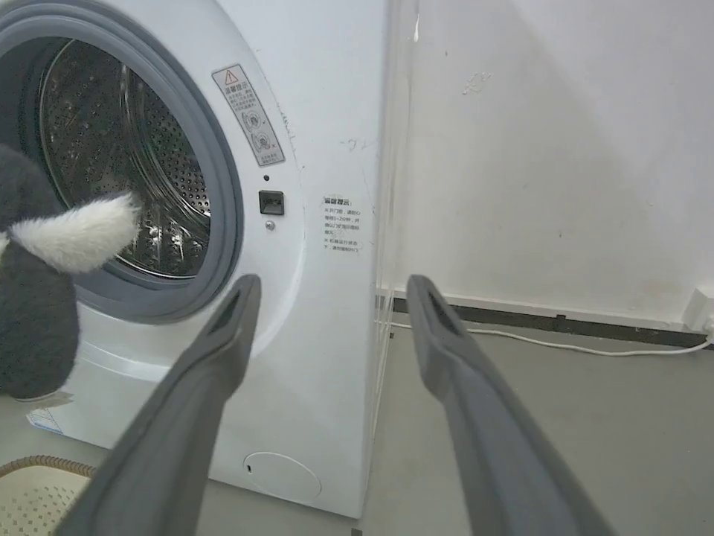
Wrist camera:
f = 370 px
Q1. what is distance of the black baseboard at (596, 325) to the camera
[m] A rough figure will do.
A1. 0.86 meters

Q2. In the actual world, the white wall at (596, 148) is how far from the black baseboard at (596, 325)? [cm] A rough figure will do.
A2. 40 centimeters

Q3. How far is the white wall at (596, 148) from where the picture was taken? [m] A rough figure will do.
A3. 0.71 meters

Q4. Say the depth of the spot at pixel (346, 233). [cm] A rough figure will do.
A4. 30 centimeters

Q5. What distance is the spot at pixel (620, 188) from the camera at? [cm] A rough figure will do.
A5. 73 centimeters

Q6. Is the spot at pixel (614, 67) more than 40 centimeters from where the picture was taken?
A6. Yes

